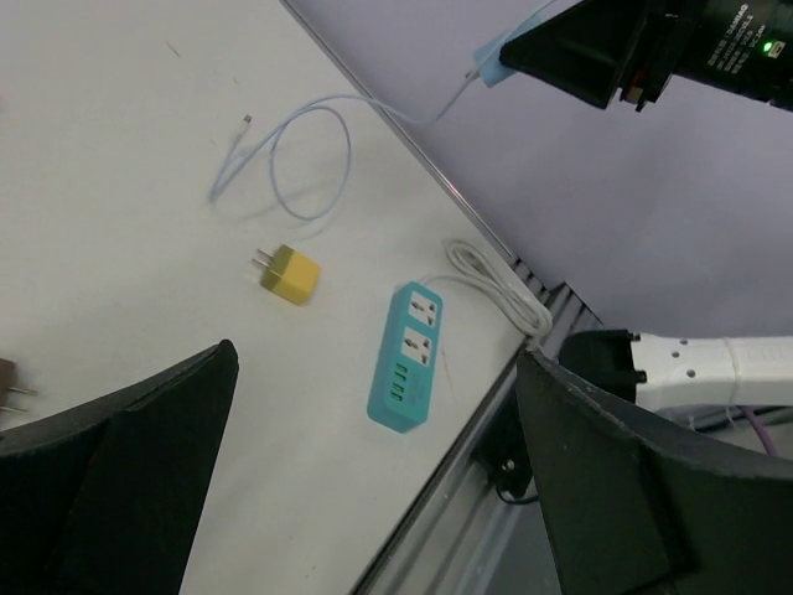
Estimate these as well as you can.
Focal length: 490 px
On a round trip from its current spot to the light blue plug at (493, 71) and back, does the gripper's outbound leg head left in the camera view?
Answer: no
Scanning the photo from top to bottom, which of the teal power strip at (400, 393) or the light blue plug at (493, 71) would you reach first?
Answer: the light blue plug
